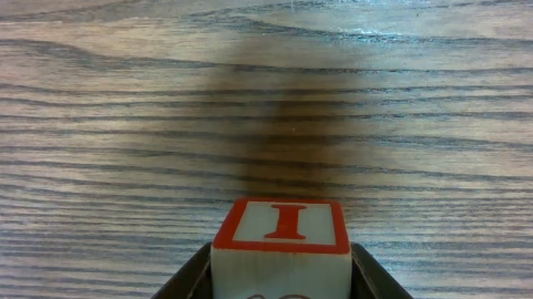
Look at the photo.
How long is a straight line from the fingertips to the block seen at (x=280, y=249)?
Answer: 0.7 inches
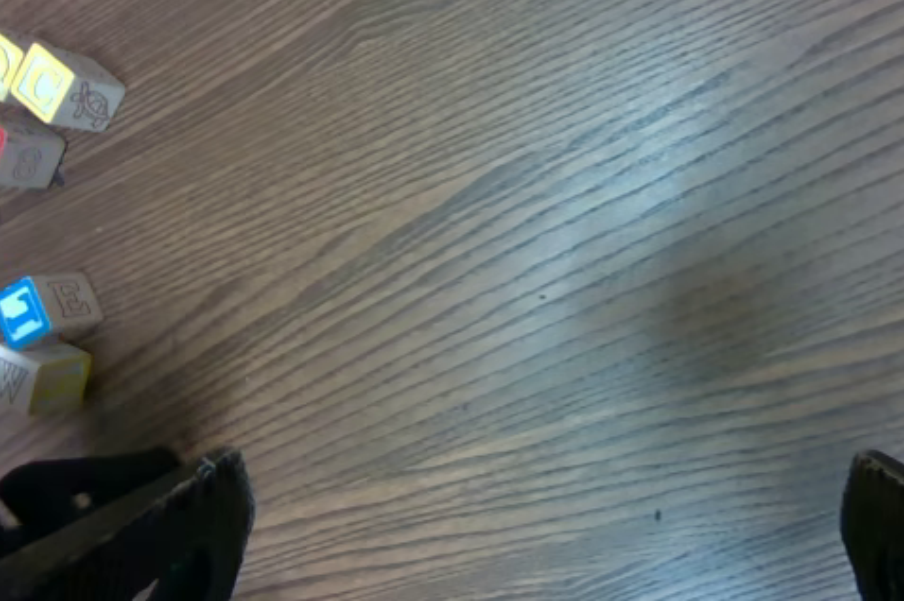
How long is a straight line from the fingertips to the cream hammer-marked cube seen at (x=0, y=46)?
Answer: 14.4 inches
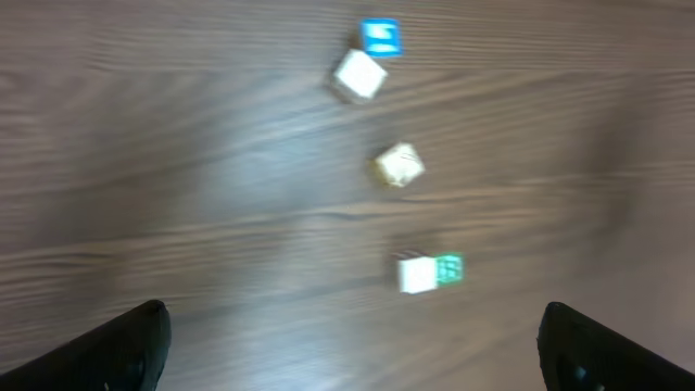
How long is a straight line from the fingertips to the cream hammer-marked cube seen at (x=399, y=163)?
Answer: 8.9 inches
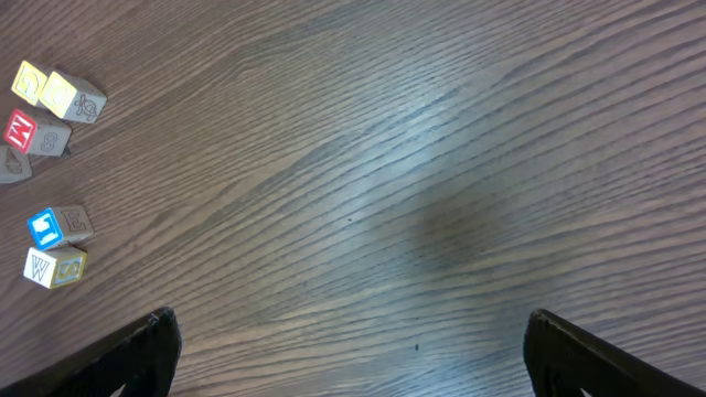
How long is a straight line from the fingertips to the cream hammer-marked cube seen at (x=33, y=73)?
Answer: 14.4 inches
